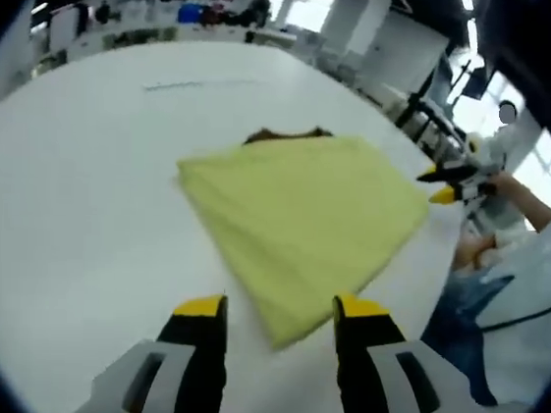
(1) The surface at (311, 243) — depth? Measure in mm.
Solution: 201mm or so.
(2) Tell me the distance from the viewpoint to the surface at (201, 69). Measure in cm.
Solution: It's 42.4cm away.
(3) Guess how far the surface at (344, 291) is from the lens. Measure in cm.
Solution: Close to 17.7cm.
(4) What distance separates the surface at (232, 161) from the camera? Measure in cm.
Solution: About 23.1cm from the camera.
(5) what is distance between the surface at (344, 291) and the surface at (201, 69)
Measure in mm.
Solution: Roughly 558mm.
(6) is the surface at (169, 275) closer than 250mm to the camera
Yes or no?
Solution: yes
